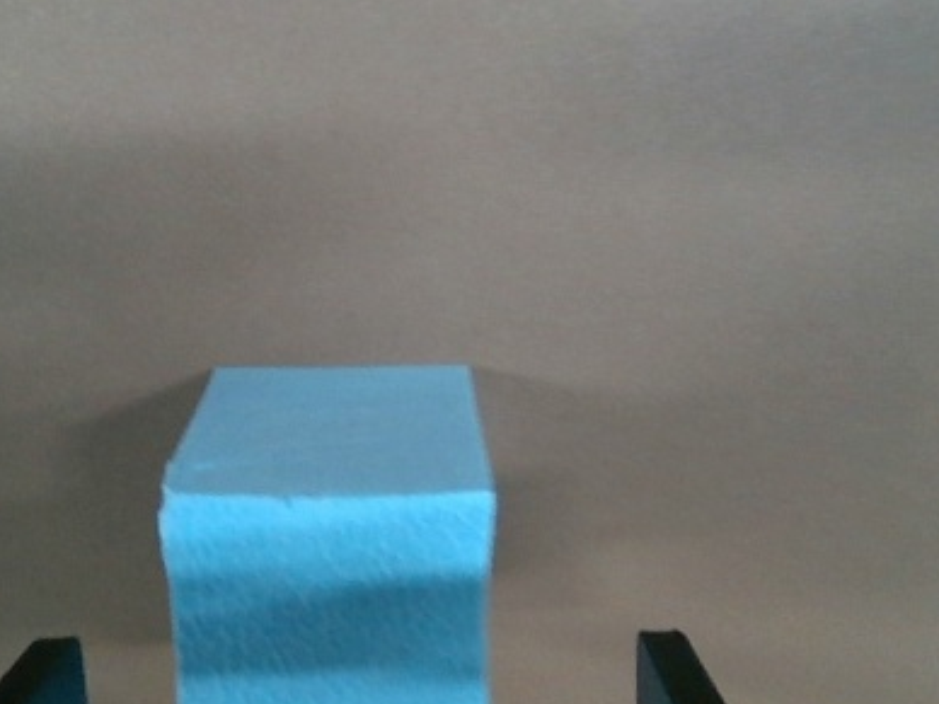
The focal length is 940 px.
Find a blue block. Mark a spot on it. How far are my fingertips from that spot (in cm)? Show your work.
Where the fingertips would meet: pixel (363, 651), depth ~ 16.4 cm
Blue block: pixel (335, 560), depth ~ 14.7 cm
Ahead = object depth - fingertip depth = 14.7 - 16.4 = -1.7 cm
Right of the fingertips ~ -0.3 cm
Down from the fingertips ~ -2.1 cm
Distance = sqrt(ahead**2 + right**2 + down**2) = sqrt((-1.7)**2 + (-0.3)**2 + (-2.1)**2) = 2.7 cm
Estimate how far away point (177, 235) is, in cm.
20.4
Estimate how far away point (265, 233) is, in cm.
20.5
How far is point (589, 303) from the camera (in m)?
0.213
